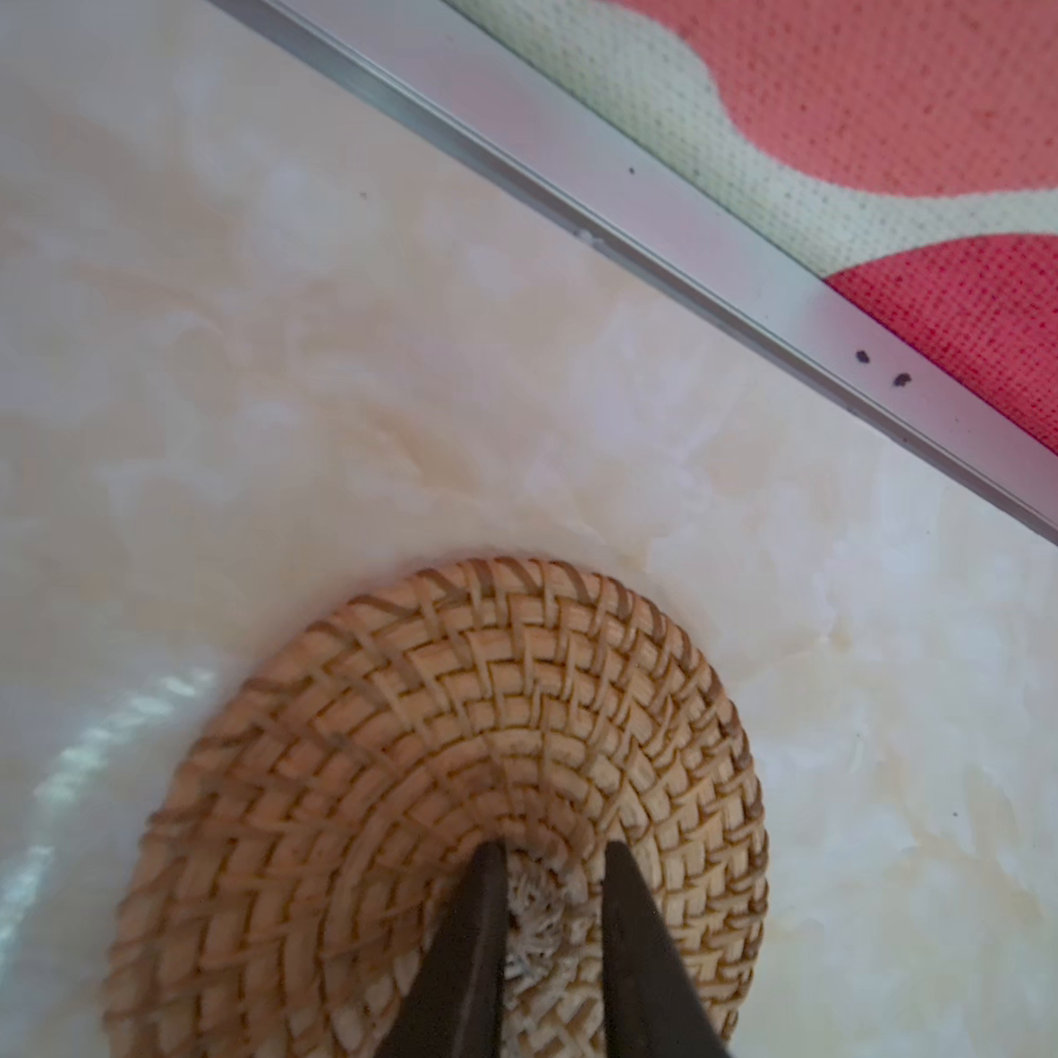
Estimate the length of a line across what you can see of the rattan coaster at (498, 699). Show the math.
Actual size ≈ 10.3 cm
Edge pixels: (152, 819), (762, 812)
Size in pixels = √((762 - 152)² + (819 - 812)²) = 610 px
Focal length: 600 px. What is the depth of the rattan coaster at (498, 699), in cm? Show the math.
Distance = focal length × actual size / size in pixels = 600 × 10.3 / 610 = 10.1 cm
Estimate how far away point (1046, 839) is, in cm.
16.0
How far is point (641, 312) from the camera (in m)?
0.118
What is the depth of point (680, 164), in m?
0.146
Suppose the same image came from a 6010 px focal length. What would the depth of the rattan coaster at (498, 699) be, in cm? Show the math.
Distance = focal length × actual size / size in pixels = 6010 × 10.3 / 610 = 101.5 cm
